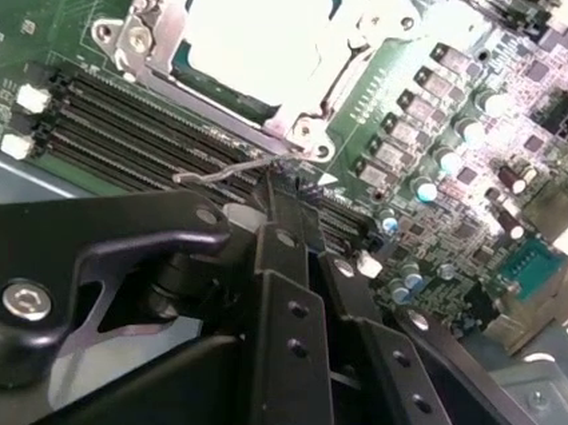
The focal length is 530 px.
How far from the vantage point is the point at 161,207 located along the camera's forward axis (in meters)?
0.106

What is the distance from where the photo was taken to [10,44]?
190 millimetres

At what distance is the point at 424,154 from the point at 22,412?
0.187m

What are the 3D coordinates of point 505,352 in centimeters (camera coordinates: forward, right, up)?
(23.7, 9.7, -6.1)

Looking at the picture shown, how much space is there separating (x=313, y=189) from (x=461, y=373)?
0.123 meters

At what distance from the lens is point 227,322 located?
104 mm

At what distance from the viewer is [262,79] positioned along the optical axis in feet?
0.639

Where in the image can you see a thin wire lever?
[241, 166]

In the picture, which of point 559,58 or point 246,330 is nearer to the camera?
point 246,330

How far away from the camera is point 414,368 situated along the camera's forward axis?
0.093 metres

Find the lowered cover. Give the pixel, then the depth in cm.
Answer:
(349,86), 20.1 cm

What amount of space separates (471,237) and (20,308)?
0.210 m

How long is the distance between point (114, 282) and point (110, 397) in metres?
0.032

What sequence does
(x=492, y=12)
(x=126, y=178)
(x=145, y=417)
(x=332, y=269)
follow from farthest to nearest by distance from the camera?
(x=126, y=178) > (x=492, y=12) > (x=332, y=269) > (x=145, y=417)

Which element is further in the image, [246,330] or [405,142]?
[405,142]

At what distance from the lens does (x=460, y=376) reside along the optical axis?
0.105 metres

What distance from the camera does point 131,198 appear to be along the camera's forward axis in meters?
0.103

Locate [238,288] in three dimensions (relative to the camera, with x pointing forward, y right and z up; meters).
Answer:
(0.108, -0.009, -0.016)

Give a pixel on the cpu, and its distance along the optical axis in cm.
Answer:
(263, 20), 18.5 cm

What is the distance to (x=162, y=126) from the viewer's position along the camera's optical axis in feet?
0.677
